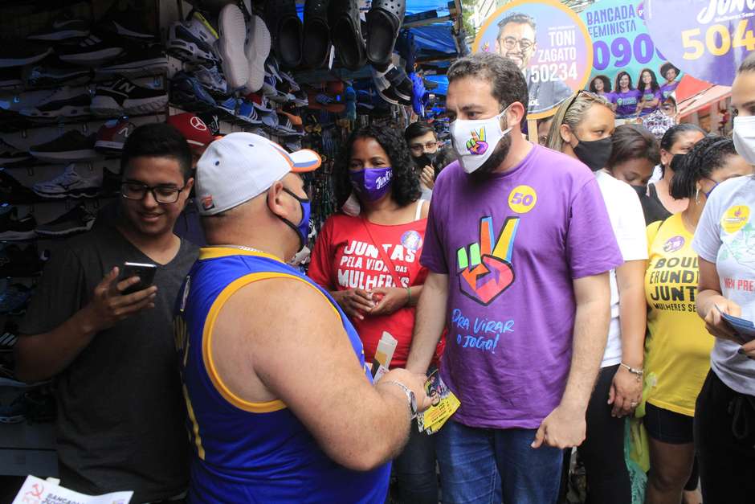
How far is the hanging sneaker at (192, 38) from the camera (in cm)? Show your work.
Edges: (167, 41), (216, 41)
Real span parallel to the image plane ≈ 31.5 cm
Apparent span = 216 - 167 = 49 px
Focal length ≈ 540 px
Depth = focal length * real span / apparent span = 540 * 31.5 / 49 = 347.1 cm
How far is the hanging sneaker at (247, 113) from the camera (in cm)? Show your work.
Edges: (235, 115), (259, 115)
Real span parallel to the image plane ≈ 18.0 cm
Apparent span = 259 - 235 = 24 px
Depth = focal length * real span / apparent span = 540 * 18.0 / 24 = 405.0 cm
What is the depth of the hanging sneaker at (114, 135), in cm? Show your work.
Edges: (124, 117), (104, 152)
Real span parallel to the image plane ≈ 24.7 cm
Apparent span = sqrt((124 - 104)^2 + (152 - 117)^2) = 40 px
Depth = focal length * real span / apparent span = 540 * 24.7 / 40 = 333.4 cm
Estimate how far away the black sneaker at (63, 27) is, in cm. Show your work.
Edges: (28, 38), (89, 26)
Real span parallel to the image plane ≈ 37.8 cm
Apparent span = sqrt((89 - 28)^2 + (38 - 26)^2) = 62 px
Depth = focal length * real span / apparent span = 540 * 37.8 / 62 = 329.2 cm
